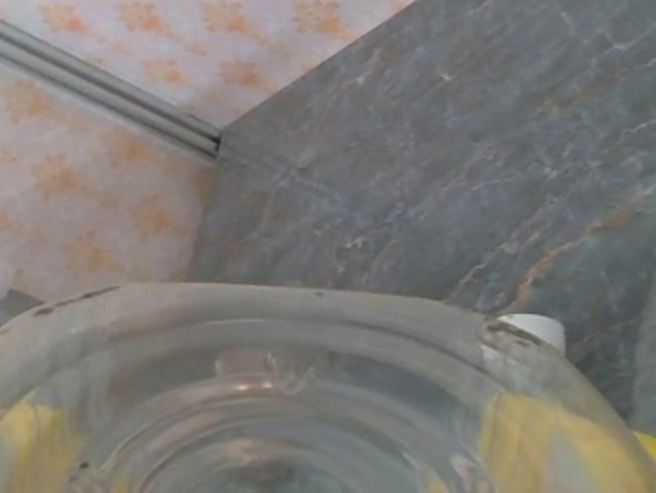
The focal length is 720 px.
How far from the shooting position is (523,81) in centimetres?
45.5

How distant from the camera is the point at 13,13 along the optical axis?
2.393ft

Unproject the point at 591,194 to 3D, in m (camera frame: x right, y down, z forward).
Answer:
(0.138, -0.028, 0.385)

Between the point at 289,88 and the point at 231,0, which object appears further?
the point at 289,88

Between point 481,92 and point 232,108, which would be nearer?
point 481,92

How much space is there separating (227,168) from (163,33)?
0.16m

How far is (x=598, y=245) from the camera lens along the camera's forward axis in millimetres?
372

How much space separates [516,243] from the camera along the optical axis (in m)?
0.42

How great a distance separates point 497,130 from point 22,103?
1.839 feet

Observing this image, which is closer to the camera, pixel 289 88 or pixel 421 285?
pixel 421 285

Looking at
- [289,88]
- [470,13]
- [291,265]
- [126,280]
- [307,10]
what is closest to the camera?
[470,13]

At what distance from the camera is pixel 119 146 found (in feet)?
2.75

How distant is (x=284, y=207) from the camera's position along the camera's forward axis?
2.146 ft

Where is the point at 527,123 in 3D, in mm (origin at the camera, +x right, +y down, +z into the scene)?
(121, -76, 441)

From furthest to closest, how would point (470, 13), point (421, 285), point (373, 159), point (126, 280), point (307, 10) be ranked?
point (126, 280) > point (307, 10) > point (373, 159) > point (470, 13) > point (421, 285)

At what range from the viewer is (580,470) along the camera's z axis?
7.4 centimetres

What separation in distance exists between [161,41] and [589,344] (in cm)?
54.9

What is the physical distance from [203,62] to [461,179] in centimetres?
39.5

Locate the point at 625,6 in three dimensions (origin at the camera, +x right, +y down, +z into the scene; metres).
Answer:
(0.170, -0.138, 0.407)

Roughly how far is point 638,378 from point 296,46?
1.703 ft

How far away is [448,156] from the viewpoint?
0.49m

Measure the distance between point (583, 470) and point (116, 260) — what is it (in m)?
0.79

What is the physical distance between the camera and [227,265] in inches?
27.66
